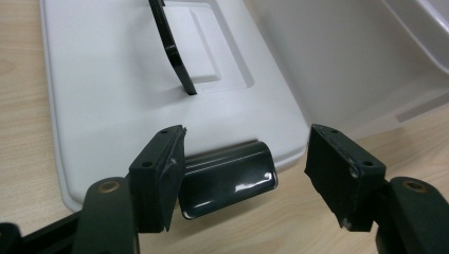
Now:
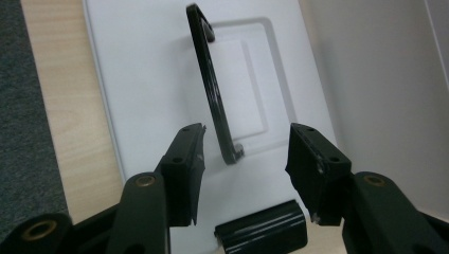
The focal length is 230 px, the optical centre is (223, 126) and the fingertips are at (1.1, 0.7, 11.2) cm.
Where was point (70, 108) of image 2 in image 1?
[4, 57]
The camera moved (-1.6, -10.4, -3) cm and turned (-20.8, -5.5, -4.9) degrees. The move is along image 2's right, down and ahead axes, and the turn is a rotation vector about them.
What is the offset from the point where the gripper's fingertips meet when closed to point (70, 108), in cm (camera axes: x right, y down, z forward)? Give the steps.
Same point in image 1: (4, 57)
Lens distortion: small
Without the rotation = (4, 57) rotated by (20.8, 5.5, 4.9) degrees = (14, -60)
Shift in y = -60 − 108 = -168 px
Pixels from centre = -60 − 126 = -186 px
Depth = (focal length × move down − pixels from centre × move ahead) ÷ shift = (230 × (-10.4) − (-186) × (-3)) ÷ (-168) = (-2392 − 558) ÷ (-168) = -2950 ÷ (-168) = 17.6 cm
Right of the camera = (x − centre x) × depth ÷ focal length = (70 − 223) × 17.6 ÷ 230 = -11.7 cm
Down from the camera = (y − centre y) × depth ÷ focal length = (108 − 126) × 17.6 ÷ 230 = -1.4 cm
Offset = (right, down, depth) − fingertips = (-11.7, -1.4, 17.6) − (1.1, 0.7, 11.2) = (-12.8, -2.1, 6.4) cm
Is that point where the fingertips would close? no
